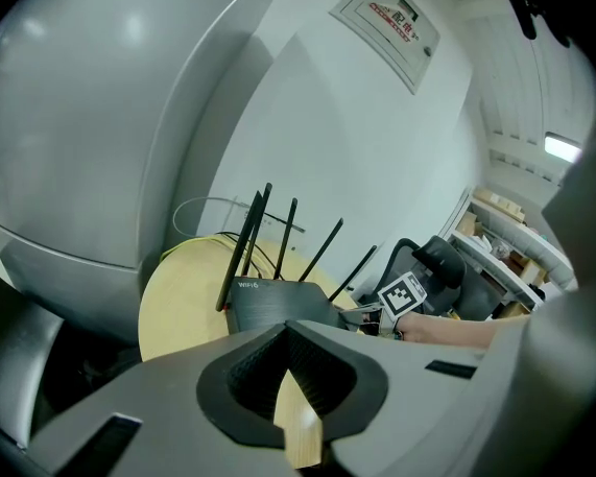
the router located at (275,302) depth value: 28.6 cm.
distance from the spot at (364,294) to the router located at (275,302): 142.5 cm.
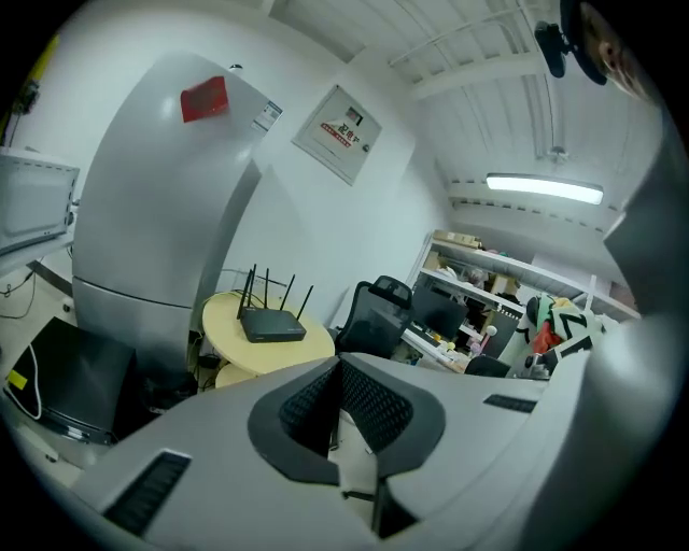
the router located at (271,324) depth value: 59.5 cm.
distance from the router located at (271,324) to the table located at (281,350): 11.0 cm.
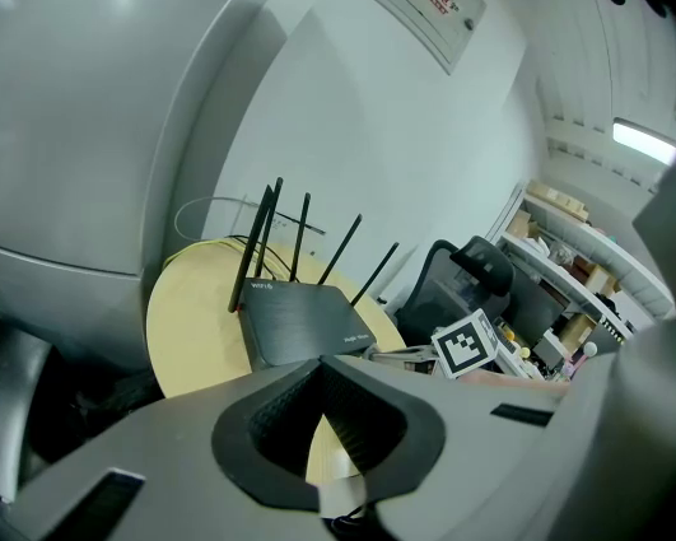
the router located at (299,318) depth value: 32.2 cm.
distance from the spot at (222,134) to the router located at (299,318): 53.9 cm.
